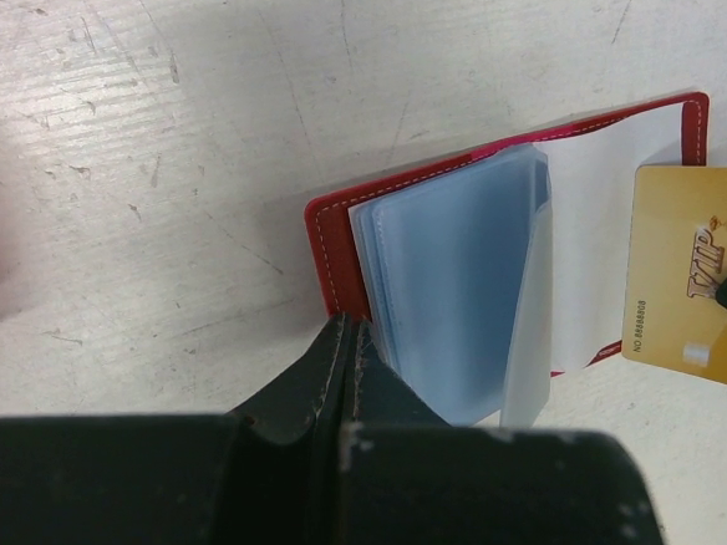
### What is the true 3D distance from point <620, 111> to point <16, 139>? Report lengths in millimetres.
192

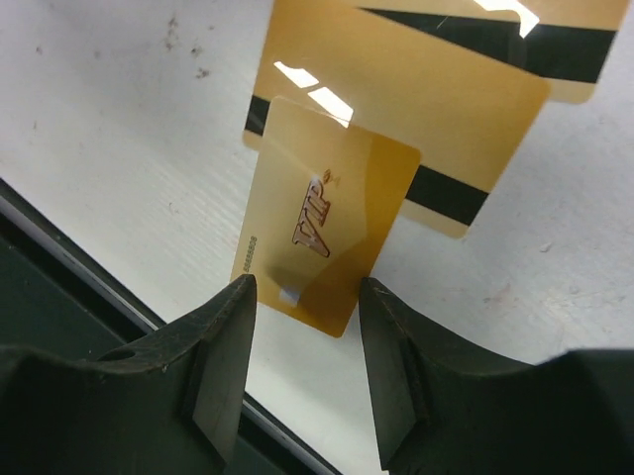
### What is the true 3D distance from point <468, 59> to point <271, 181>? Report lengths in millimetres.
75

